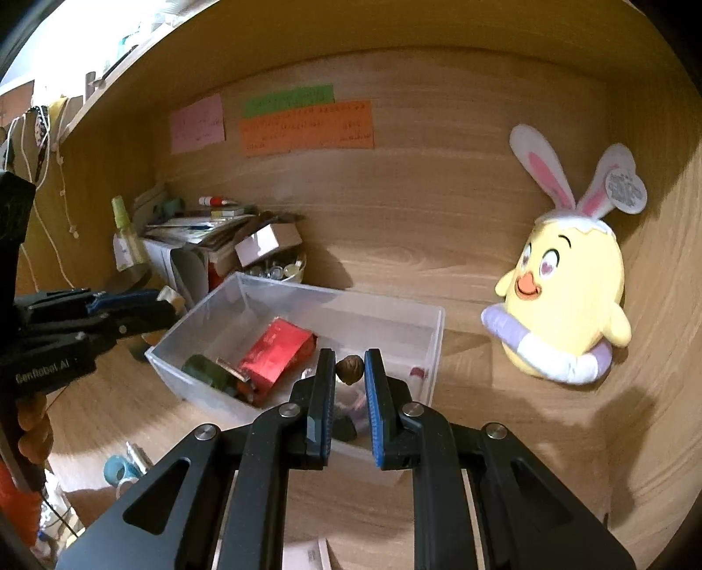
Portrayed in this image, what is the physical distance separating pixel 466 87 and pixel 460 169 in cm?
10.6

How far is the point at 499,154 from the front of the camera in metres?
0.255

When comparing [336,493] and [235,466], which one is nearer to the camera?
[235,466]

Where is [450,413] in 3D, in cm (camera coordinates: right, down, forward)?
(10.1, 11.9, 23.0)

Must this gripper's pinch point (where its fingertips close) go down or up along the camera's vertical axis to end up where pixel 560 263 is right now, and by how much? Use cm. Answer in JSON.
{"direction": "up", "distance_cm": 6.1}

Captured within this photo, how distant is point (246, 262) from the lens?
365 mm

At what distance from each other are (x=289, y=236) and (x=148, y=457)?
1.117ft

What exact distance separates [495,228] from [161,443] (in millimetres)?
469

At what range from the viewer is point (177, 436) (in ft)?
0.699

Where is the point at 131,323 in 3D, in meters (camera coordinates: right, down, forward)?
(-0.120, 0.018, 0.116)

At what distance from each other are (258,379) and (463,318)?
27.0 centimetres

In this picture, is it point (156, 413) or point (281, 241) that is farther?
point (281, 241)

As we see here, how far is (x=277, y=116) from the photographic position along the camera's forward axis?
0.315 meters

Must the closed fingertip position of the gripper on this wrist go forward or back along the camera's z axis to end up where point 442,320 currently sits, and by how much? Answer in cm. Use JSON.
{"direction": "forward", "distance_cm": 10.9}

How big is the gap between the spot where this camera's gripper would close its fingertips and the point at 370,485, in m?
0.134

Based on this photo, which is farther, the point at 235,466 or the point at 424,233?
the point at 424,233

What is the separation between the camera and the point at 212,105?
1.071ft

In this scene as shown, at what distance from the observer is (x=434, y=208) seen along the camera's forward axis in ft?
1.061

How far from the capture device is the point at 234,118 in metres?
0.331

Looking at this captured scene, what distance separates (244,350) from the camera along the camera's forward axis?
12.59 inches

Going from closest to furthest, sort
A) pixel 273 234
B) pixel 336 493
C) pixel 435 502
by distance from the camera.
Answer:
1. pixel 435 502
2. pixel 336 493
3. pixel 273 234

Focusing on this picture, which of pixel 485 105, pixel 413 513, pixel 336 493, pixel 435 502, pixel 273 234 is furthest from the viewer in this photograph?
pixel 273 234

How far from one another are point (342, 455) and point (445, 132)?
0.339 m

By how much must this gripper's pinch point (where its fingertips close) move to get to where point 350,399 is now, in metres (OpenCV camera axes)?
(0.003, 0.071, 0.125)

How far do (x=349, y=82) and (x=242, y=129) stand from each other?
179 mm

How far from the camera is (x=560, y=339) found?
0.181 m

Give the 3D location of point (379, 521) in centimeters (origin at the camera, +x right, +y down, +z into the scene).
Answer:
(2.6, 17.8, 15.2)
